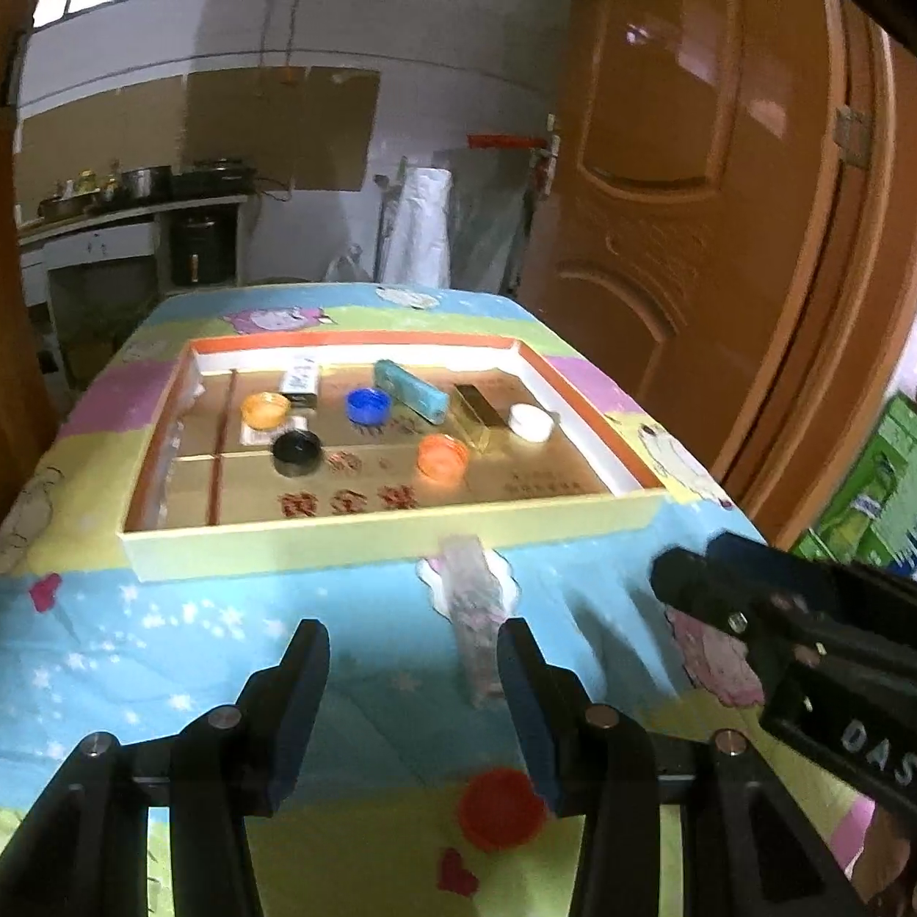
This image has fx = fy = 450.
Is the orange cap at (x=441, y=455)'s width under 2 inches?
Yep.
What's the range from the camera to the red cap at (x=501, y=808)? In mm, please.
129 millimeters.
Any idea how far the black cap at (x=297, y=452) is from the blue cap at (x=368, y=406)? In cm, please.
6.7 centimeters.
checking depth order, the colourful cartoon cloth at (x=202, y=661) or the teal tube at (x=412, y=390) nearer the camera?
The colourful cartoon cloth.
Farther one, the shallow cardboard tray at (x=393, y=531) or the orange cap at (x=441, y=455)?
The orange cap.
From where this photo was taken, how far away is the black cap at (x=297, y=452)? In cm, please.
24.9 centimeters.
